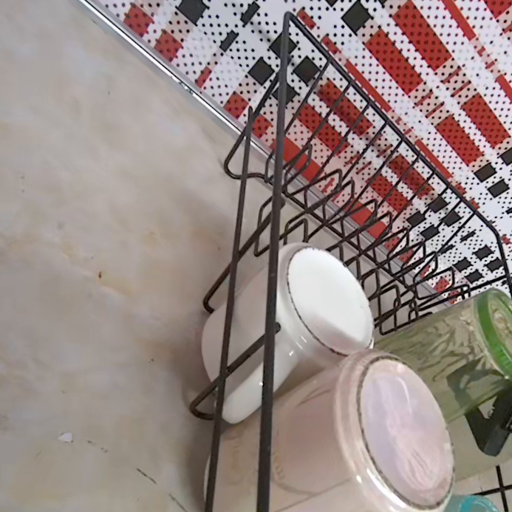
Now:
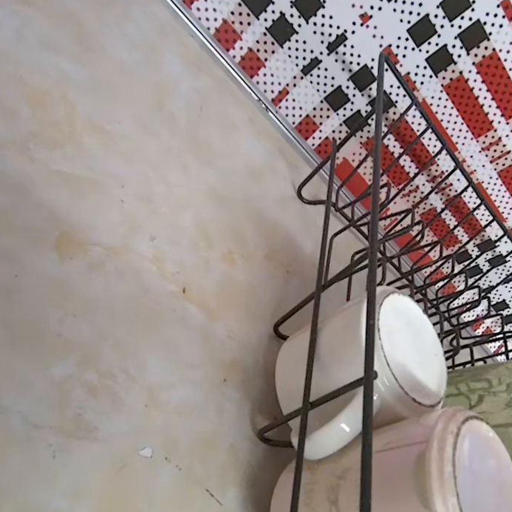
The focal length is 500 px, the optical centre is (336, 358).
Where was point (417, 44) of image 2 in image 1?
[330, 3]
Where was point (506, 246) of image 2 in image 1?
[452, 200]
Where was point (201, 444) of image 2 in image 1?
[129, 424]
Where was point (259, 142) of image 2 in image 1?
[180, 122]
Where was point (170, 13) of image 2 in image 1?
[71, 2]
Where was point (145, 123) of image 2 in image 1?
[45, 113]
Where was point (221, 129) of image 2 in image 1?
[134, 113]
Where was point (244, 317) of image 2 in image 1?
[171, 296]
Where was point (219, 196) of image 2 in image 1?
[136, 179]
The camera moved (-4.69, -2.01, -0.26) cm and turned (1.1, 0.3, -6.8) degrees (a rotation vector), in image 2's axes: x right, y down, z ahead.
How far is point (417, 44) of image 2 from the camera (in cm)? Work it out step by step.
Match in image 1: (330, 3)
Lens distortion: small, but non-square pixels can throw off triangulation
Depth ~ 46.0 cm
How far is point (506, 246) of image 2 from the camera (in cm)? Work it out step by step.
Match in image 1: (452, 200)
Lens distortion: small, but non-square pixels can throw off triangulation
Depth ~ 63.7 cm
